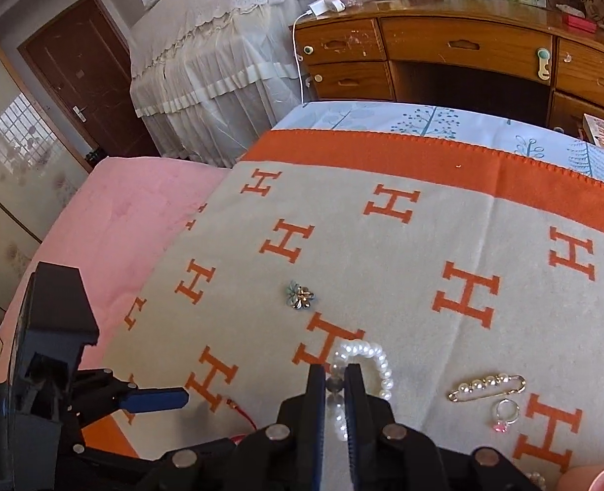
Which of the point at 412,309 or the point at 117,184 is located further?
the point at 117,184

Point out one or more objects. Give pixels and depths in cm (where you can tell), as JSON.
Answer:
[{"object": "pink stone", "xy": [505, 413], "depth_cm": 13.6}, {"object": "pearl bracelet", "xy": [374, 353]}]

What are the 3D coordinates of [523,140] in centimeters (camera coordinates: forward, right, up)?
(27.4, 25.5, 14.0)

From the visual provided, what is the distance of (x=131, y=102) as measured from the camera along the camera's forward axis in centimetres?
249.3

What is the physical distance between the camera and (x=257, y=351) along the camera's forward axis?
234 millimetres

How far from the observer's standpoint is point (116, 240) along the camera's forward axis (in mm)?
763

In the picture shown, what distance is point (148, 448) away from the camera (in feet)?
0.70

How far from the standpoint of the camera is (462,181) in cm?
26.3

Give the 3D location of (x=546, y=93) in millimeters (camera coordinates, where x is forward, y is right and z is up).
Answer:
(538, 627, 454)

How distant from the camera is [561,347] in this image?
0.466 feet

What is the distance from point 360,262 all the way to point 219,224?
0.19 m

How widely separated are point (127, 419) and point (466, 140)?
0.49m

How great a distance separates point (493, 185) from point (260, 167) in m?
0.29

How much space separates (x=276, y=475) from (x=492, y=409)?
0.523 feet

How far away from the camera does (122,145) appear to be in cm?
258.5

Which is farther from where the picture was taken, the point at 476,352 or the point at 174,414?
the point at 174,414

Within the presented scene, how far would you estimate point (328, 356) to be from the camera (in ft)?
0.69

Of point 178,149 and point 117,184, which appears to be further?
point 178,149
